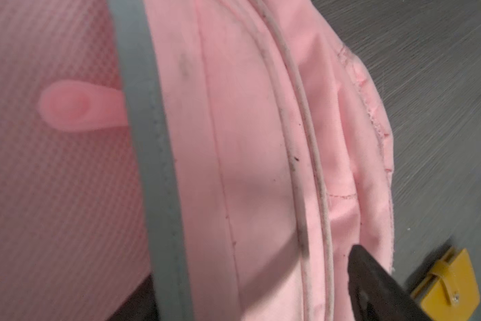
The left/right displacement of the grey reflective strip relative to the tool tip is 0.9 inches left.
